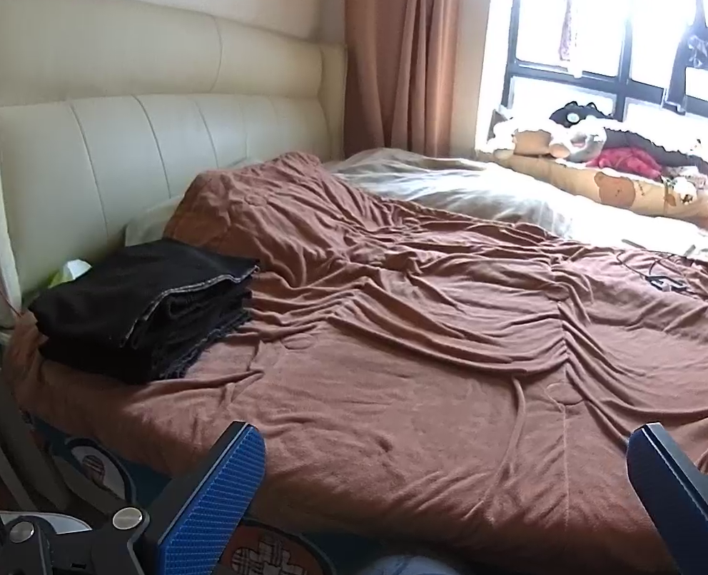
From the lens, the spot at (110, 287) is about 54 cm away.
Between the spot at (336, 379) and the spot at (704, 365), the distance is 62 cm.
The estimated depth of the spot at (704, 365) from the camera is 56 cm.
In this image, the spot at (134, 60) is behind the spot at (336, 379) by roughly 33 cm.
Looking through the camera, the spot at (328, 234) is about 101 cm away.
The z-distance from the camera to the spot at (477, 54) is 169 cm.
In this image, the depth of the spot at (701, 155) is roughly 160 cm.
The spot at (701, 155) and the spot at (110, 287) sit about 239 cm from each other.
